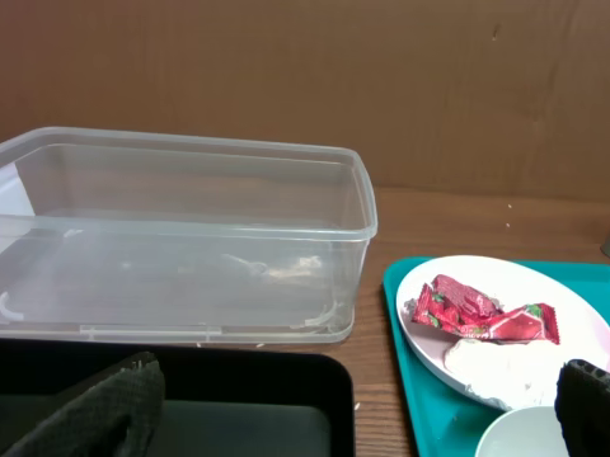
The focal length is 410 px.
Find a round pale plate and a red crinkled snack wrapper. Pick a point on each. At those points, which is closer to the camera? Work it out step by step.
Round pale plate: at (511, 283), depth ≈ 41.7 cm
Red crinkled snack wrapper: at (526, 324), depth ≈ 33.5 cm
Comparison: 33.5 < 41.7
Answer: red crinkled snack wrapper
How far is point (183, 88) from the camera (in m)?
0.539
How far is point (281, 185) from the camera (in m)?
0.452
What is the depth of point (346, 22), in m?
0.515
